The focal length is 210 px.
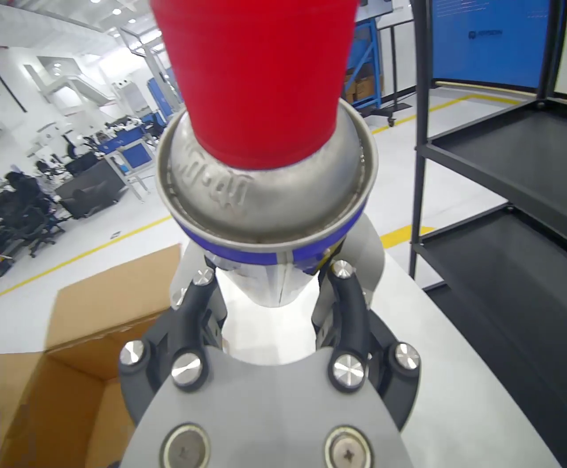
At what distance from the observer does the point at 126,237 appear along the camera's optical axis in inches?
103.68

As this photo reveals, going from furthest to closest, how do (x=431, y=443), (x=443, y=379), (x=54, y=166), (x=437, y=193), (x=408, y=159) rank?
(x=54, y=166) > (x=408, y=159) > (x=437, y=193) > (x=443, y=379) > (x=431, y=443)

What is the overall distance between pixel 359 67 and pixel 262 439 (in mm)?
3407

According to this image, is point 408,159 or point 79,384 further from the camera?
point 408,159

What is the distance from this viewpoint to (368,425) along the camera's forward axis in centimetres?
4.8

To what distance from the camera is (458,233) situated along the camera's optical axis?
65.5 cm

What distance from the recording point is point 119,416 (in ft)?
1.241

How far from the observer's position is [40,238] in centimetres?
341.3

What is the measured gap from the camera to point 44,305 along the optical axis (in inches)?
82.39

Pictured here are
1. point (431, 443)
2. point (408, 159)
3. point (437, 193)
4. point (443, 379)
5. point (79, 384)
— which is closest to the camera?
point (431, 443)

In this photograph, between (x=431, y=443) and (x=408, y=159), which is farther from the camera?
(x=408, y=159)

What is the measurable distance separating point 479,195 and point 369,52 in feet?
7.584

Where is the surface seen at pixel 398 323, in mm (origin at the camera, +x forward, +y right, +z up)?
(354, 215, -167)

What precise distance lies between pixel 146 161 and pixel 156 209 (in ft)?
3.536

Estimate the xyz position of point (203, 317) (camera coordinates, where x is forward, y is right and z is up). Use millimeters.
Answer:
(77, -26, -33)

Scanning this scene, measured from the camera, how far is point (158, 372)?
65mm

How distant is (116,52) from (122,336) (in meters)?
6.380

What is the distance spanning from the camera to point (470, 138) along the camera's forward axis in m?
0.428

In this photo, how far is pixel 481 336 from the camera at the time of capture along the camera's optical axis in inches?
26.75

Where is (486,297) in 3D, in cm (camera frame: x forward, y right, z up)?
(50.5, 55.5, -18.2)

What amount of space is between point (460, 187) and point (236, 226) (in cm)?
183.7

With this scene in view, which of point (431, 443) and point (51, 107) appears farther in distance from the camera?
point (51, 107)

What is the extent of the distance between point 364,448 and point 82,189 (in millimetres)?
5012
